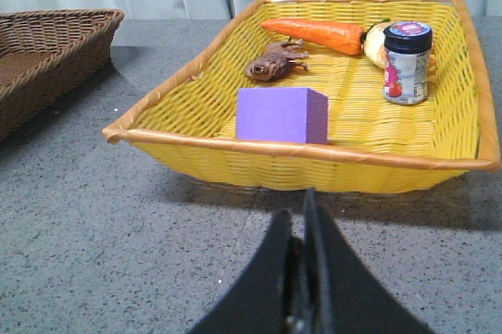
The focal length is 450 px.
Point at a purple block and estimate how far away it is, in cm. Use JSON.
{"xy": [280, 115], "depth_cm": 34.7}
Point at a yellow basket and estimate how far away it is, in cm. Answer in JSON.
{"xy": [315, 157], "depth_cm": 31.7}
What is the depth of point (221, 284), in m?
0.316
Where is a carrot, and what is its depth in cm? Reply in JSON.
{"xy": [315, 36], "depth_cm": 60.4}
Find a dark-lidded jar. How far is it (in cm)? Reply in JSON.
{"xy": [407, 62], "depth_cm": 46.3}
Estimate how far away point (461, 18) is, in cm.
53.0
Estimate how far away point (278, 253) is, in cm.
8.9
